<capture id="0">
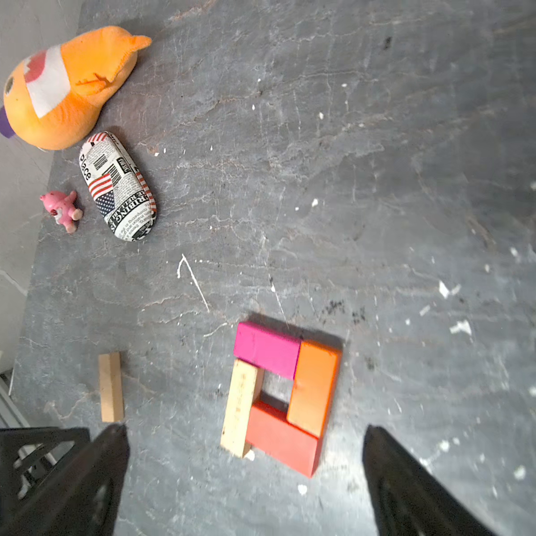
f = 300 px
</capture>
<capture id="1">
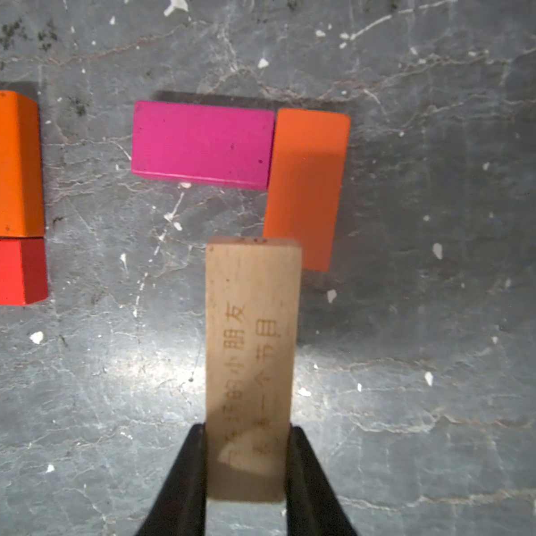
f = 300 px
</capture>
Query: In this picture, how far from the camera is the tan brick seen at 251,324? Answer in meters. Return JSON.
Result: {"answer_m": 0.082}
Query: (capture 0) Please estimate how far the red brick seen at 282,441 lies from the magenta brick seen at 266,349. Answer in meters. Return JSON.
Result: {"answer_m": 0.068}
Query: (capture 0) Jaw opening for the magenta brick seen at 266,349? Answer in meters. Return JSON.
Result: {"answer_m": 0.032}
